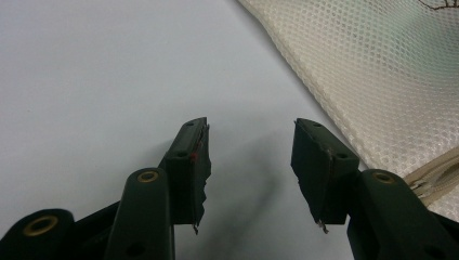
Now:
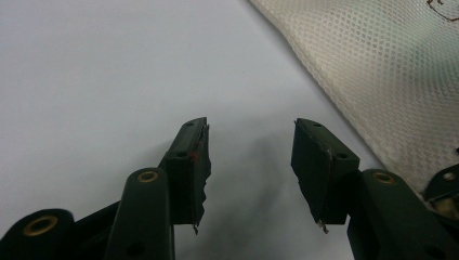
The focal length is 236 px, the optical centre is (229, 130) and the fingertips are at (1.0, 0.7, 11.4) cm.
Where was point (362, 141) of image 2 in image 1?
[346, 141]
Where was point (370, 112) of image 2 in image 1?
[353, 110]
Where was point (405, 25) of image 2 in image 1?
[386, 14]
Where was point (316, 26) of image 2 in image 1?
[296, 16]
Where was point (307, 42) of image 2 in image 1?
[286, 33]
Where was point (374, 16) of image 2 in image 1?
[354, 5]
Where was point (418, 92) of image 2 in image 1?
[398, 83]
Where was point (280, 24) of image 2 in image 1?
[260, 15]
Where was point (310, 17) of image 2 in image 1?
[289, 7]
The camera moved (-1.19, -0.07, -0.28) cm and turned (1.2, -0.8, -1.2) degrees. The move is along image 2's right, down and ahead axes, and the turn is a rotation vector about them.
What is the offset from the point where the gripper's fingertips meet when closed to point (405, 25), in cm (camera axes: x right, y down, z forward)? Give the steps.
In image 1: (386, 14)
Lens distortion: small
Corrected for the turn = (386, 14) rotated by (-1.2, 0.8, 1.2) degrees = (392, 22)
Shift in x = 392 - 405 = -13 px
Pixels from centre = 392 - 229 = 163 px
Depth = (focal length · move right - pixels from centre · move ahead) / shift = (236 · (-1.19) - 163 · (-0.28)) / (-13) = (-280.84 - (-45.64)) / (-13) = -235.2 / (-13) = 18.1 cm
Right of the camera ≈ 13.7 cm
Down from the camera ≈ -8.1 cm
From the fingertips = (right, down, depth) - fingertips = (13.7, -8.1, 18.1) - (1.0, 0.7, 11.4) = (12.7, -8.8, 6.7) cm
Would closing now pinch that exact spot? no
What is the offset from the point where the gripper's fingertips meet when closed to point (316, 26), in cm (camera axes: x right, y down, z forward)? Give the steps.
In image 1: (296, 16)
Lens distortion: small
Corrected for the turn = (296, 16) rotated by (-1.2, 0.8, 1.2) degrees = (301, 23)
Shift in x = 301 - 316 = -15 px
Pixels from centre = 301 - 229 = 72 px
Depth = (focal length · move right - pixels from centre · move ahead) / shift = (236 · (-1.19) - 72 · (-0.28)) / (-15) = (-280.84 - (-20.16)) / (-15) = -260.68 / (-15) = 17.4 cm
Right of the camera = (x - centre x) · depth / focal length = (316 - 229) · 17.4 / 236 = 6.4 cm
Down from the camera = (y - centre y) · depth / focal length = (26 - 130) · 17.4 / 236 = -7.7 cm
From the fingertips = (right, down, depth) - fingertips = (6.4, -7.7, 17.4) - (1.0, 0.7, 11.4) = (5.4, -8.4, 6.0) cm
Would closing now pinch that exact spot? no
